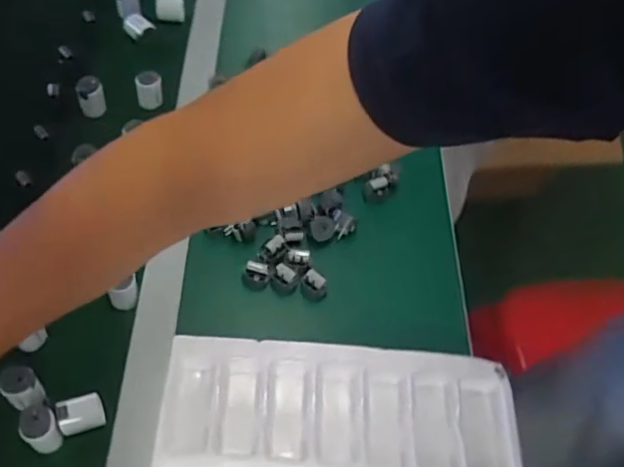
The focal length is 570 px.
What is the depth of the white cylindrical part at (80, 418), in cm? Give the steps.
Opposite edges: (56, 421), (104, 408)
Actual size: about 4.5 cm
Size in the image = sqrt((104 - 56)^2 + (421 - 408)^2) = 50 px
Depth = focal length * actual size / size in the image = 570 * 4.5 / 50 = 51.3 cm
